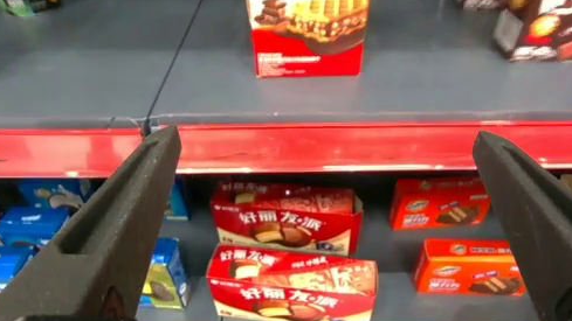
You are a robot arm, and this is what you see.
Q1. Looking at this photo, what's the depth of the spot at pixel (215,19)? (Unit: centimeters)
A1. roughly 45 centimetres

Q2. Checking: how far is the spot at pixel (467,23) from my camera right now? (Unit: centimeters)
A2. roughly 43 centimetres

Q3. Seen from the camera, which is farther off, the spot at pixel (566,60) or the spot at pixel (364,306)?
A3. the spot at pixel (364,306)

Q4. Based on this photo, what's the distance between the spot at pixel (364,306) and the spot at pixel (12,138)? (Unit: centimeters)
A4. roughly 45 centimetres

